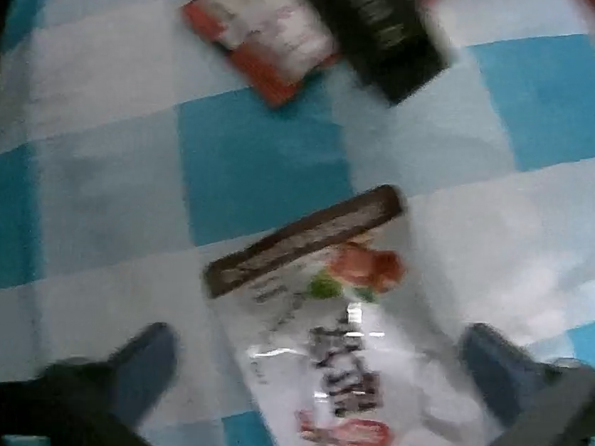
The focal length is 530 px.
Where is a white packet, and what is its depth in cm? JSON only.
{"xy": [346, 362], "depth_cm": 15.1}
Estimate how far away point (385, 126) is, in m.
0.176
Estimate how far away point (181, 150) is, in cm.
17.6
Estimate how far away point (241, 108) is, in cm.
18.0
